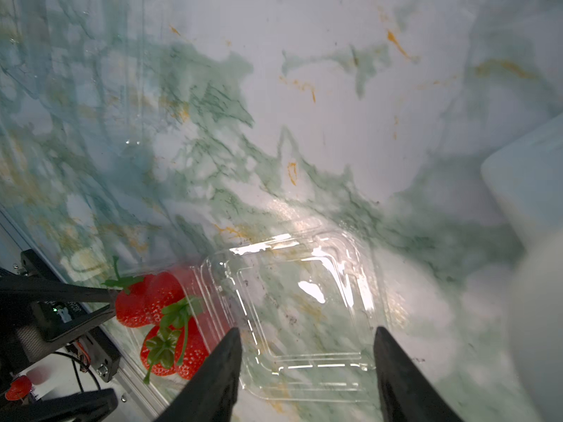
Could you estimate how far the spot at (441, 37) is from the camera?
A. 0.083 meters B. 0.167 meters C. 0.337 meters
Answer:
A.
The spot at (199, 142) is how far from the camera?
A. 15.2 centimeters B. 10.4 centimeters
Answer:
A.
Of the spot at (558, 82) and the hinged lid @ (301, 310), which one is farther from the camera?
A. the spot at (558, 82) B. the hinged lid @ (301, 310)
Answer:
B.
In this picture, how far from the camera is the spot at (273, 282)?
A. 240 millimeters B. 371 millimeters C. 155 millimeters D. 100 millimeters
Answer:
C.
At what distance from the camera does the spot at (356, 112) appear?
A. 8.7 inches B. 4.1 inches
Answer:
B.
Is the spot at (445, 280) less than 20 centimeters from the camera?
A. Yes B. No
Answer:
A.
